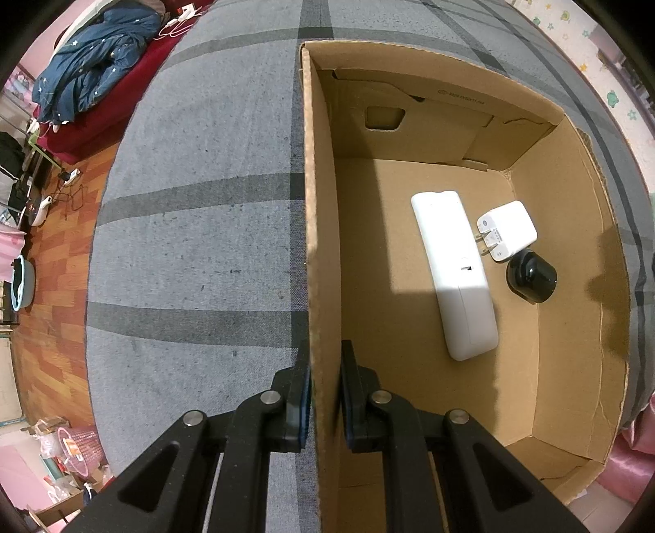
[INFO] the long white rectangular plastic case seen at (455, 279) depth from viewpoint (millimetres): 167
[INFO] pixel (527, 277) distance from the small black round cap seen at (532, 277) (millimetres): 6
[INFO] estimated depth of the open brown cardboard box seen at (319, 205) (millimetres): 83
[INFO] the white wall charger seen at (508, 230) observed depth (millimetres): 168
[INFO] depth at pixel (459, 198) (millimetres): 184
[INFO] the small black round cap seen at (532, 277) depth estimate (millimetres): 156
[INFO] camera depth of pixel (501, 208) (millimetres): 171
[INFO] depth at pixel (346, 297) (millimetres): 181
